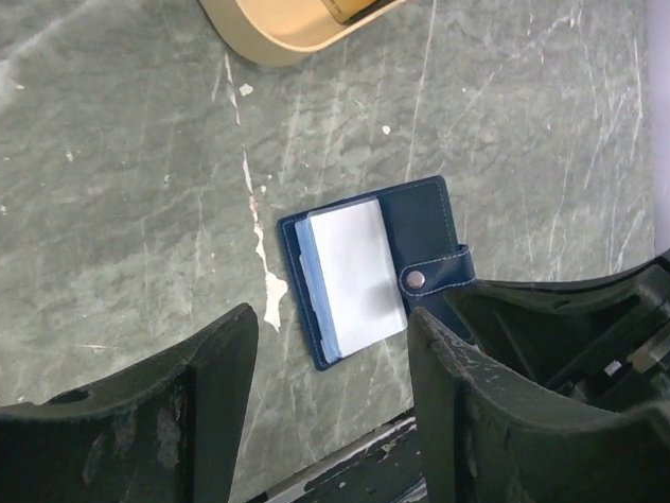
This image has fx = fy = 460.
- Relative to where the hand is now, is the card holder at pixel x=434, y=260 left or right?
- Right.
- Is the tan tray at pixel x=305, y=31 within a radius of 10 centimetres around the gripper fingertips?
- No.
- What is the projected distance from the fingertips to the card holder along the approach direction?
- Approx. 9 centimetres.
